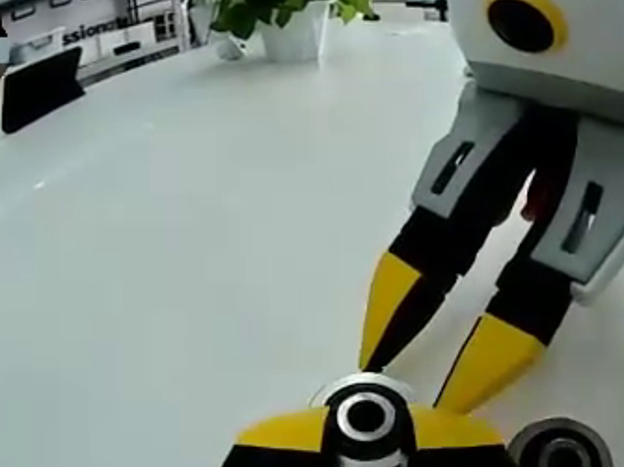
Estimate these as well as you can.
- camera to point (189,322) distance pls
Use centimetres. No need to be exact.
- 19 centimetres.
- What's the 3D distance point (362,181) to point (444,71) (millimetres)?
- 450 millimetres.
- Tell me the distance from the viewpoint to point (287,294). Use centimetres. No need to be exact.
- 21 centimetres.
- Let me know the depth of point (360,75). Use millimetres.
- 617 millimetres.
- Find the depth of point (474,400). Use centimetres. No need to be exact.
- 11 centimetres.
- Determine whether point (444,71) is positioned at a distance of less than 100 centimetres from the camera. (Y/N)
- Y.
